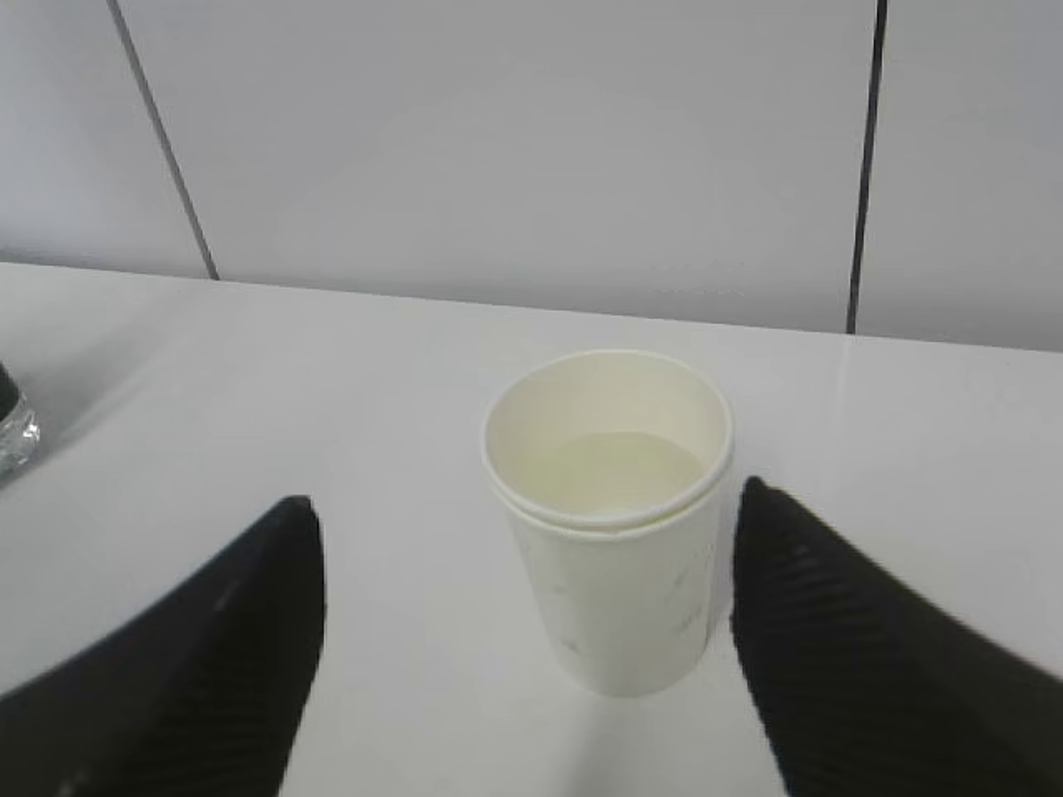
If the bottle @ (x=20, y=432) must leave the photo by the nearest side, which way does it travel, right or left?
Left
Viewed from the camera, which direction does the cup move if it trades places with the bottle @ (x=20, y=432): left or right?
Left
In 'the cup is ___ the camera than the bottle @ (x=20, y=432)', which phrase, farther from or closer to, would make the sentence right?
Closer to
If the camera's view of one object were obstructed by the other after lining them up, which would be doing the obstructing, the cup or the bottle @ (x=20, y=432)?
The cup
